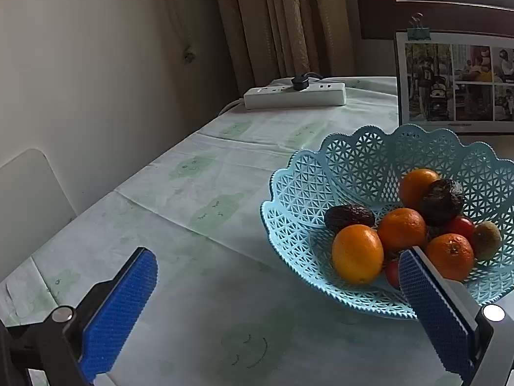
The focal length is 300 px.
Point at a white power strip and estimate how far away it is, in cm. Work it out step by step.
Location: (296, 95)
Edges: (243, 98), (345, 93)
Size in pixels = sqrt((345 - 243)**2 + (98 - 93)**2) = 102 px
Actual size ~ 19.0 cm
Depth = focal length * actual size / size in pixels = 300 * 19.0 / 102 = 55.9 cm
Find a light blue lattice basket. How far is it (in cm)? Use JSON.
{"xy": [342, 163], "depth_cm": 29.3}
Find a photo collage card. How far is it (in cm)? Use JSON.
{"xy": [480, 85], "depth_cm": 34.0}
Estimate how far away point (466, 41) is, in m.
0.331
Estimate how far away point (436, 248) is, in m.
0.180
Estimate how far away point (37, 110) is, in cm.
48.4
